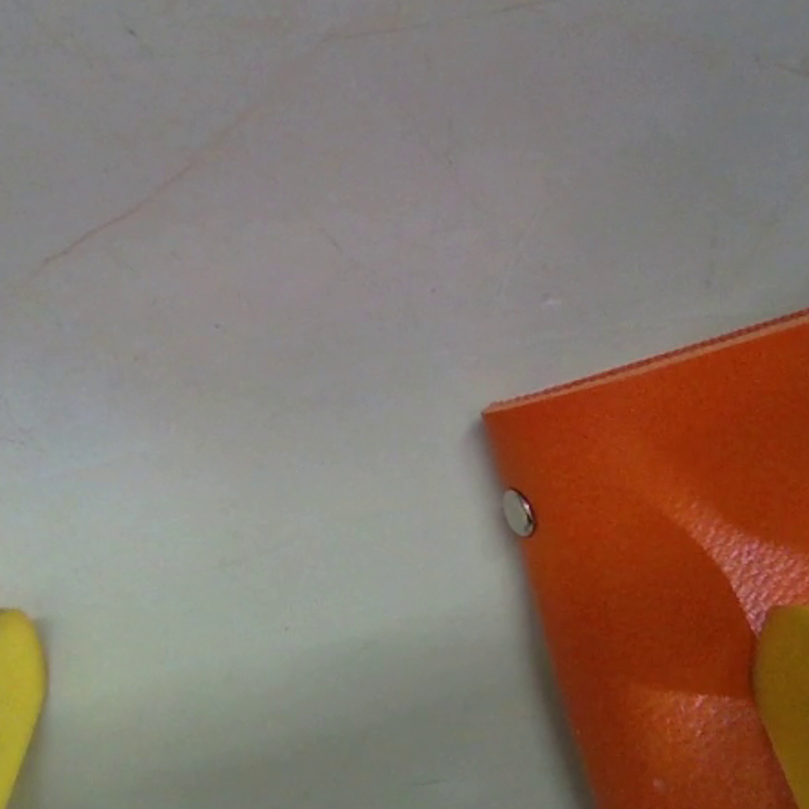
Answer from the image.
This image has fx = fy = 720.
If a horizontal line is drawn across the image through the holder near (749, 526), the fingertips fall below it.
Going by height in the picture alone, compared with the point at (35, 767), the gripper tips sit higher.
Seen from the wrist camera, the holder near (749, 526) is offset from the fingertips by 0.04 metres to the right.
